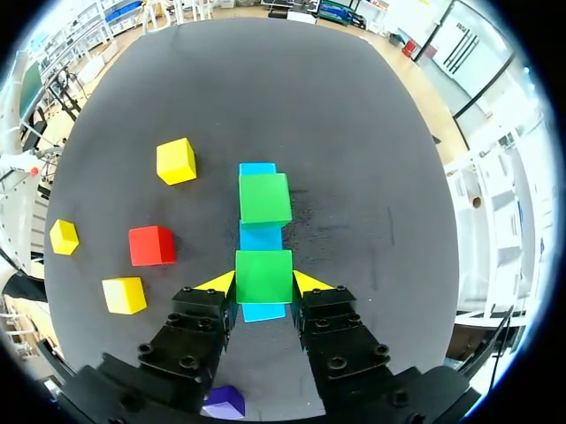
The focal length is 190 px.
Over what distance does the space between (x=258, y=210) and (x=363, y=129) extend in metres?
0.190

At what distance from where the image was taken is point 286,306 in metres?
0.146

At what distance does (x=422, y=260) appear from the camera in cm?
16.5

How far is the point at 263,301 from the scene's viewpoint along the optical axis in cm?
8.4

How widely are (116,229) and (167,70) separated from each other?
0.258 metres

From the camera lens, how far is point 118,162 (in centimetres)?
16.5

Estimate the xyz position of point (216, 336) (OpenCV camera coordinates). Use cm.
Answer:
(-2.0, 4.9, 5.5)

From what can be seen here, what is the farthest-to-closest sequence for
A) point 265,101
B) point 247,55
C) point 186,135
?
point 247,55 → point 265,101 → point 186,135

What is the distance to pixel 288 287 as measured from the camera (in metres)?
0.087

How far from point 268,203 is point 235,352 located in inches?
5.50

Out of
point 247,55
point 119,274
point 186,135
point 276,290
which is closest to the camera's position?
point 276,290

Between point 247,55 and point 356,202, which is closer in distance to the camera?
point 356,202

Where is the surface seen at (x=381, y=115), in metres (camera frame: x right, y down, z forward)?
(0.165, -0.135, 0.220)

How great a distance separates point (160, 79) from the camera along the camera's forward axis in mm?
205

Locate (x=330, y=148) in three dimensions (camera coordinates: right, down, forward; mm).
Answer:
(64, -62, 191)

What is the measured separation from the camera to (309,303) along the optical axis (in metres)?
0.067

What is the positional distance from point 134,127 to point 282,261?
0.239 meters

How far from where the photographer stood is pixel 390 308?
0.148 metres

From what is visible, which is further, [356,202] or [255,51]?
[255,51]

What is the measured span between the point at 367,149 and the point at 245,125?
145mm

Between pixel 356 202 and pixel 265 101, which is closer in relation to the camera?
pixel 356 202

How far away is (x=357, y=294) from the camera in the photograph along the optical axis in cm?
15.2

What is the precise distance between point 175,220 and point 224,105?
14.2 cm
